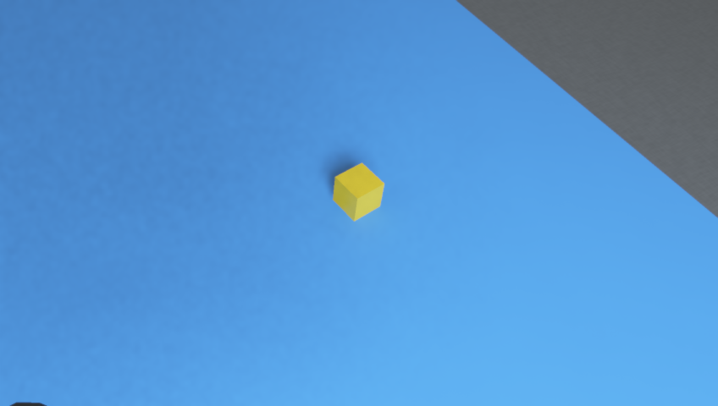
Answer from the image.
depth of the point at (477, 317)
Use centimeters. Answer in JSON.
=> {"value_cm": 33.6}
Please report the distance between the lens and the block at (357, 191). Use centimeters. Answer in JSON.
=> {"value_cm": 36.1}
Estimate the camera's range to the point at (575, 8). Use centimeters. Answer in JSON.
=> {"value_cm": 189.1}
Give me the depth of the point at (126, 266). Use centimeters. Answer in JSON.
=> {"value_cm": 33.6}
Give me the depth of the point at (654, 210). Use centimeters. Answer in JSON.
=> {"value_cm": 40.6}
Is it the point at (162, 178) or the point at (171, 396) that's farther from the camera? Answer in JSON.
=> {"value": "point at (162, 178)"}
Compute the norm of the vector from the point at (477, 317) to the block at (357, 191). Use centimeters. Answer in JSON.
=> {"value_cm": 10.3}
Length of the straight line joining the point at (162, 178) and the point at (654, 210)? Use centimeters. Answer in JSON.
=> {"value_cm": 33.4}
